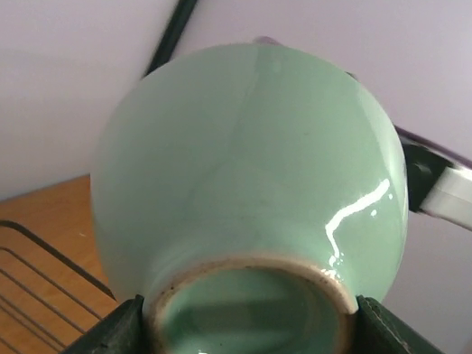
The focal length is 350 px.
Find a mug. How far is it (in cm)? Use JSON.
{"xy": [248, 174], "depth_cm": 8.6}
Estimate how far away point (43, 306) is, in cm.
48.0
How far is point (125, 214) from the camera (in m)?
0.10
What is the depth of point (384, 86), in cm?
68.9
